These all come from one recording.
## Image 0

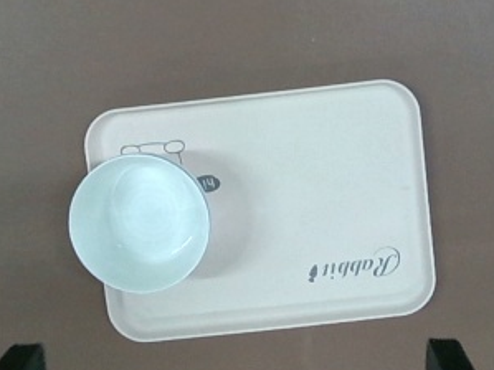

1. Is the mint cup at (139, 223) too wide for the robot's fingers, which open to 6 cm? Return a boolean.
true
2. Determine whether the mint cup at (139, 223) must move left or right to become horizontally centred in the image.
right
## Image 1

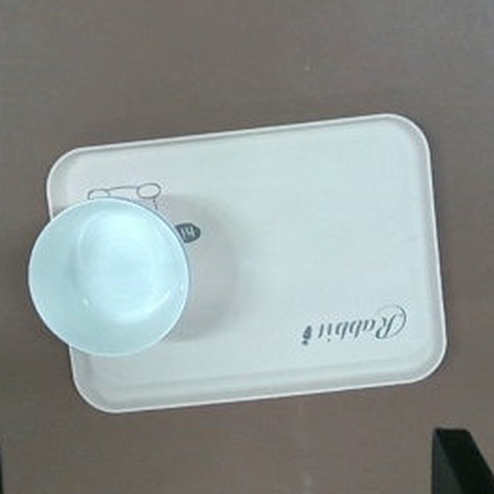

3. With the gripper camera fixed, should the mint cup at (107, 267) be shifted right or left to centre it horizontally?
right
